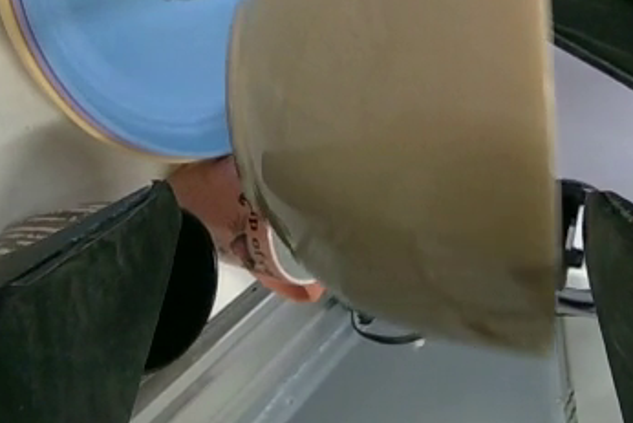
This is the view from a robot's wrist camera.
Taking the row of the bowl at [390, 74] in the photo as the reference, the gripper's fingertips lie below it.
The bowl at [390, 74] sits 4.3 cm from the gripper's fingertips.
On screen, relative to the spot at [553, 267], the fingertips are higher.
